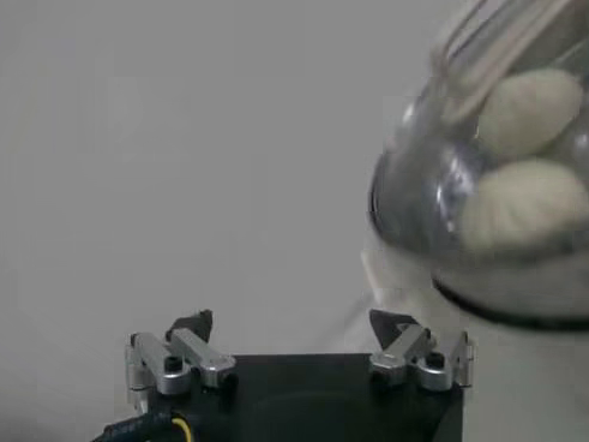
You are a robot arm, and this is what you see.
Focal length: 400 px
Is it the case that pixel (462, 99) is closer to the camera than the steamer @ (557, 288)? Return JSON.
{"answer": false}

please estimate depth for pixel (50, 290)
[mm] Return JSON.
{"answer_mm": 621}

Give the depth of pixel (384, 281) relative to the camera. [mm] Return JSON.
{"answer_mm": 309}

Could you estimate how far pixel (79, 72) is from the camera in mm? Return JSON.
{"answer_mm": 524}

